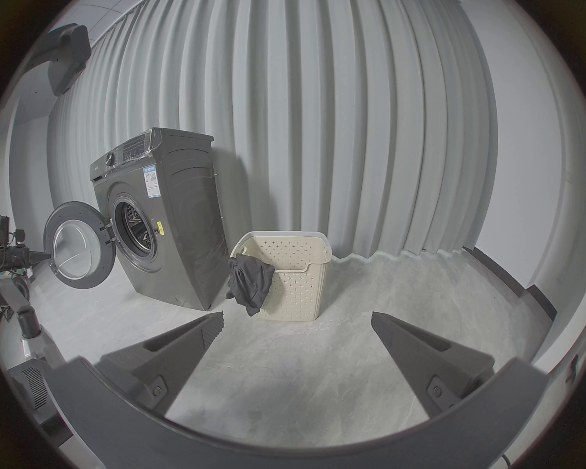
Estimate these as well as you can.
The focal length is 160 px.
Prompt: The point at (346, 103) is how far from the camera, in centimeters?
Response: 72.3 cm, roughly.

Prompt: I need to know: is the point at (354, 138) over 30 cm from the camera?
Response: Yes

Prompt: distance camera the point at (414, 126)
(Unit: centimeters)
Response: The point at (414, 126) sits about 71.4 cm away.

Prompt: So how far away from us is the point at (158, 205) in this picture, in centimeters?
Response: Roughly 45.8 cm.

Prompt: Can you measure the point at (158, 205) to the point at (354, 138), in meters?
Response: Somewhere around 1.003 m.

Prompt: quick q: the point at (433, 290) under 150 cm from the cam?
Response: Yes

